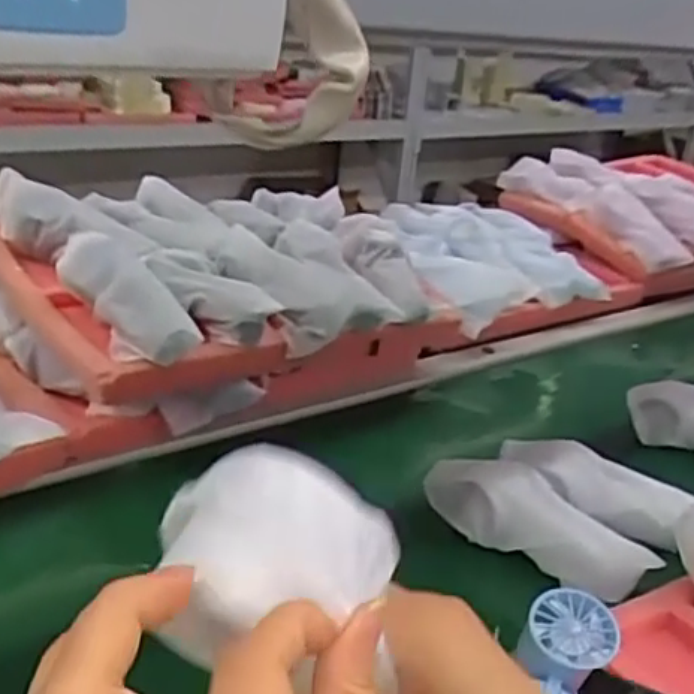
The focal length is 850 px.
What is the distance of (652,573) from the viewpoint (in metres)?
0.615

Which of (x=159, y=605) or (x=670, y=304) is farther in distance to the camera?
(x=670, y=304)

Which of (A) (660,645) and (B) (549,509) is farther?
(B) (549,509)

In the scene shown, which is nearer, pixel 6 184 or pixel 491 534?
pixel 491 534

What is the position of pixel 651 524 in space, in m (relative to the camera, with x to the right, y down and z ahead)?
(0.250, 0.146, 0.681)

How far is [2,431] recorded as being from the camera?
2.252 ft

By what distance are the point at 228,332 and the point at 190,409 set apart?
7.7cm

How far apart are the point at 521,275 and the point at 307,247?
316 mm

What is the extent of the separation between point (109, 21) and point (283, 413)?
25.99 inches

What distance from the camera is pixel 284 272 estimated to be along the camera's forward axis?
853mm

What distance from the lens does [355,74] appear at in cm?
24.0

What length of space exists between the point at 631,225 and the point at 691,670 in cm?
85.3

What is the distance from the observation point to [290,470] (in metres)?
0.265

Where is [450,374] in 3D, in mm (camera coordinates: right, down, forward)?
(122, 33, 992)

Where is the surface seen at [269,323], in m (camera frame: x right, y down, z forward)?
(-0.072, -0.021, 0.805)

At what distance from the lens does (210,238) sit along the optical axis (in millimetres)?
907

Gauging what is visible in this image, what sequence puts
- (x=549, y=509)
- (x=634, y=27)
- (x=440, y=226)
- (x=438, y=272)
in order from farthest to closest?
(x=440, y=226) → (x=438, y=272) → (x=549, y=509) → (x=634, y=27)

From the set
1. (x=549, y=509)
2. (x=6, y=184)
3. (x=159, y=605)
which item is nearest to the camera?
(x=159, y=605)

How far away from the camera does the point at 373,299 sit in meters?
0.863

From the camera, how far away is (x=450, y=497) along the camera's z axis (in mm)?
702

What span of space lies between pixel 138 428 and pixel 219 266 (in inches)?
7.34

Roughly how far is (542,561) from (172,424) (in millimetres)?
346

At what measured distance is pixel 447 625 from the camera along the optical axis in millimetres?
307
